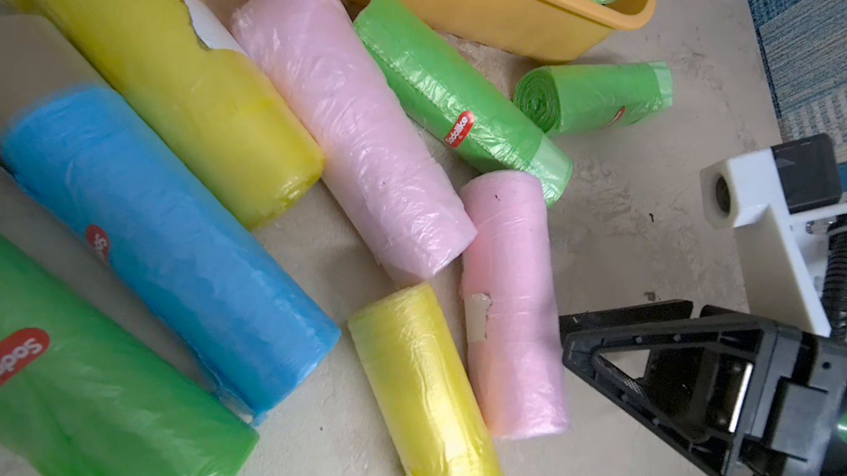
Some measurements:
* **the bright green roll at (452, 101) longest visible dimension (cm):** 14
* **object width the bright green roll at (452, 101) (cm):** 4
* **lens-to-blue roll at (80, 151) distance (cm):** 14
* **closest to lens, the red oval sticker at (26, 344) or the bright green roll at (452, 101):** red oval sticker
